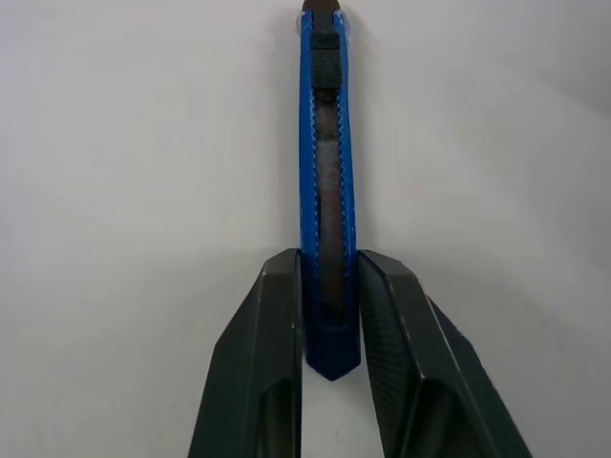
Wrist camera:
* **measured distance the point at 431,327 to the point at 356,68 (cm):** 8.7
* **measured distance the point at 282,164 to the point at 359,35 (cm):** 5.3
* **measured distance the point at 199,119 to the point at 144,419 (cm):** 8.6
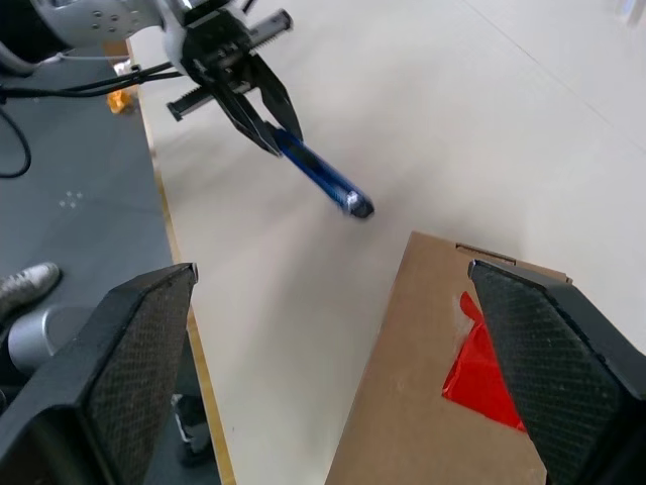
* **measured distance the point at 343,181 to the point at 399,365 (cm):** 11.0
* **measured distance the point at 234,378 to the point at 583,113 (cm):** 38.3
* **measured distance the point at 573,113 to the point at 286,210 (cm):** 28.3
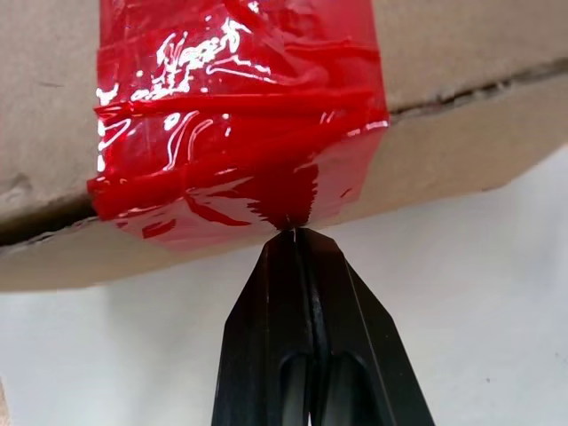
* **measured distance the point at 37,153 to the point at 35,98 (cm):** 1.0
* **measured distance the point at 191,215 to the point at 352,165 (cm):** 3.0
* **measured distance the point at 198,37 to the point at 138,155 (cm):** 2.1
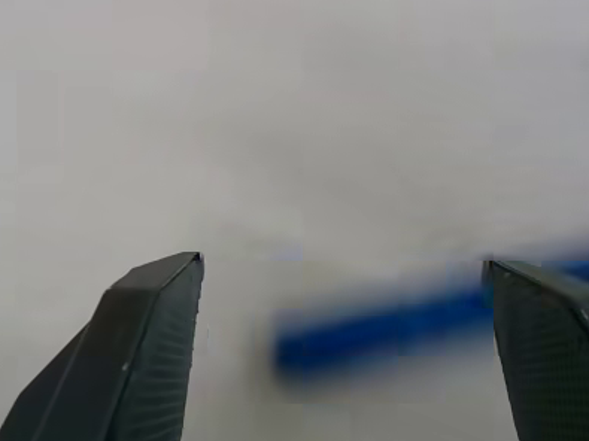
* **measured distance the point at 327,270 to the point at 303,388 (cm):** 3.1
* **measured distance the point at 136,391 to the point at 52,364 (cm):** 1.1
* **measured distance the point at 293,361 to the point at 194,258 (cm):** 3.4
